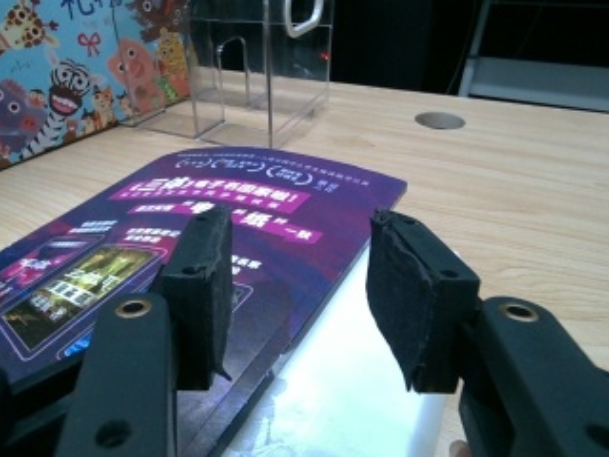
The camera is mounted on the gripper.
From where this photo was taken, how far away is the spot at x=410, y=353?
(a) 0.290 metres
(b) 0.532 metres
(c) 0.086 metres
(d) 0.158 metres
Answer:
c
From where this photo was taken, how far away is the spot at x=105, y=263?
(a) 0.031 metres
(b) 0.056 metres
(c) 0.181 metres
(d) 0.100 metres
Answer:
c
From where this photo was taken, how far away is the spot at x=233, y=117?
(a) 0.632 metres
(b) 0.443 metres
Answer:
b
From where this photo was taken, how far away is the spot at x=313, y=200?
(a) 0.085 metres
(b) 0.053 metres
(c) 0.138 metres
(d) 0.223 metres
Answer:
d
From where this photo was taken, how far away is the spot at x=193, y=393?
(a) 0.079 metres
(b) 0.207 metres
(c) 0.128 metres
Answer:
c
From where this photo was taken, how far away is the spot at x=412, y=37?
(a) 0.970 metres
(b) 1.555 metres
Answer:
b
